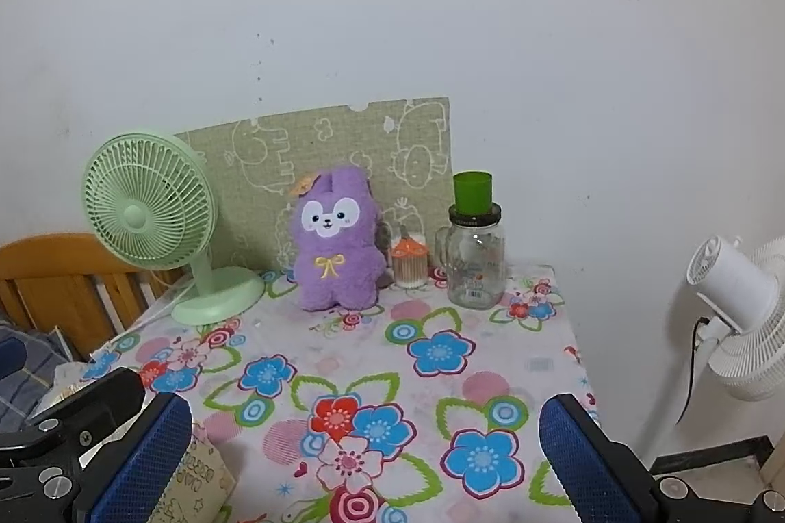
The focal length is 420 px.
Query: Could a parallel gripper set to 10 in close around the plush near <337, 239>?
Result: yes
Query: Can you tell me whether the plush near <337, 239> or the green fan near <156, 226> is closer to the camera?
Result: the green fan
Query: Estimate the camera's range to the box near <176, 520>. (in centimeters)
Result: approx. 27.9 cm
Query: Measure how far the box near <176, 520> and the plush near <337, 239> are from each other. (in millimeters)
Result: approx. 437 mm
